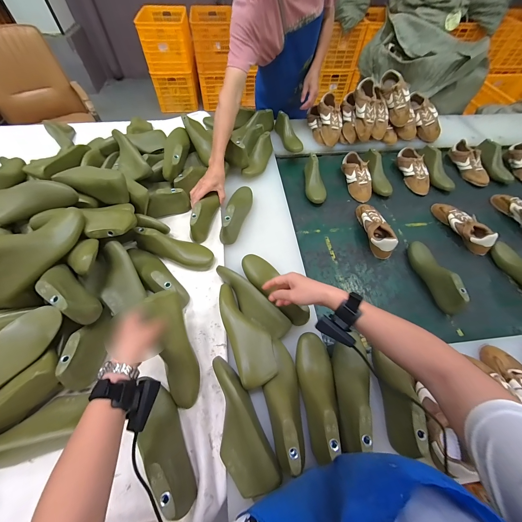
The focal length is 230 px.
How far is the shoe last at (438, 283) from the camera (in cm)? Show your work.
Opposite edges: (415, 241), (461, 311)
Real span across the view ≈ 25.1 cm
Apparent span = √((461 - 415)² + (311 - 241)²) = 84 px
Distance = focal length × real span / apparent span = 230 × 25.1 / 84 = 68.7 cm
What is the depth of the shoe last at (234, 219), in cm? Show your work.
Opposite edges: (248, 187), (222, 243)
Real span across the view ≈ 19.6 cm
Apparent span = √((248 - 222)² + (243 - 187)²) = 62 px
Distance = focal length × real span / apparent span = 230 × 19.6 / 62 = 72.7 cm
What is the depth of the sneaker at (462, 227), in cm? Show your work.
Opposite edges: (432, 204), (491, 247)
Real span across the view ≈ 25.8 cm
Apparent span = √((491 - 432)² + (247 - 204)²) = 73 px
Distance = focal length × real span / apparent span = 230 × 25.8 / 73 = 81.3 cm
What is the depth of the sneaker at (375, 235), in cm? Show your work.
Opposite edges: (363, 203), (387, 258)
Real span across the view ≈ 20.2 cm
Apparent span = √((387 - 363)² + (258 - 203)²) = 60 px
Distance = focal length × real span / apparent span = 230 × 20.2 / 60 = 77.4 cm
